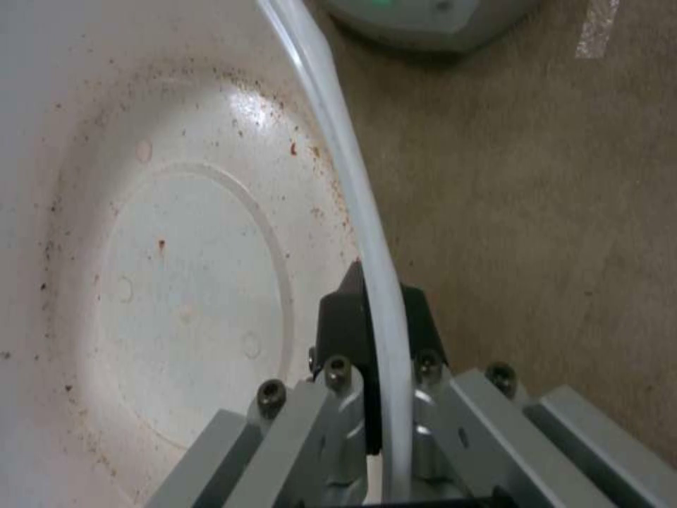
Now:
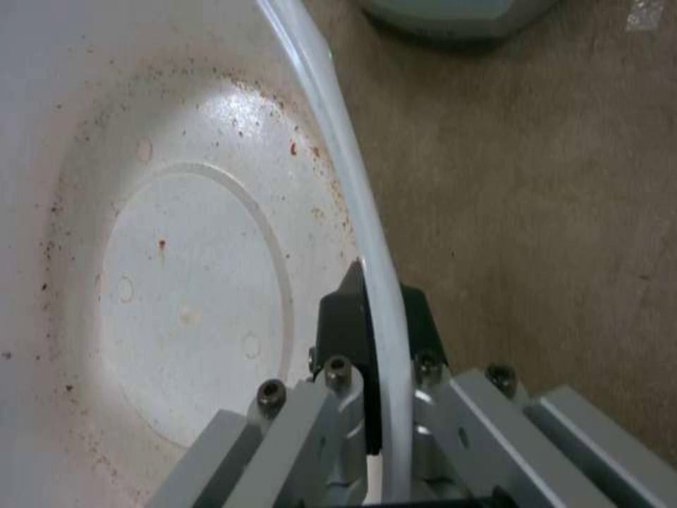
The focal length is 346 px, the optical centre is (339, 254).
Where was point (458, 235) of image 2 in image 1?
[417, 244]
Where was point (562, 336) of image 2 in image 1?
[513, 347]
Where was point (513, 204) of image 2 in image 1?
[470, 216]
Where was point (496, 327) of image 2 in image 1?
[451, 337]
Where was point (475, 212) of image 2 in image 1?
[434, 222]
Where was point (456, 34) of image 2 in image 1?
[417, 45]
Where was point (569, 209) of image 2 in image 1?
[522, 224]
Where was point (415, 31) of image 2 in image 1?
[378, 39]
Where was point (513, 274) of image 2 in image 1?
[468, 286]
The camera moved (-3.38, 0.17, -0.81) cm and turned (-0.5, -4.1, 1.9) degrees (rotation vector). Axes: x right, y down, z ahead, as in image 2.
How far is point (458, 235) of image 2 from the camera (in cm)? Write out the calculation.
Same point in image 1: (417, 244)
Lens distortion: small
With the camera's turn undone = (417, 244) rotated by (0.5, 4.1, -1.9) degrees = (443, 238)
Shift in x = 443 - 458 = -15 px
Pixels from centre = 443 - 339 = 104 px
Depth = (focal length × move right - pixels from centre × move ahead) / shift = (346 × (-3.38) - 104 × (-0.81)) / (-15) = (-1169.48 - (-84.24)) / (-15) = -1085.24 / (-15) = 72.3 cm
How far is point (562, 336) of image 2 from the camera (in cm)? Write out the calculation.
Same point in image 1: (513, 347)
Lens distortion: small, but non-square pixels can throw off triangulation
Depth ≈ 64.9 cm
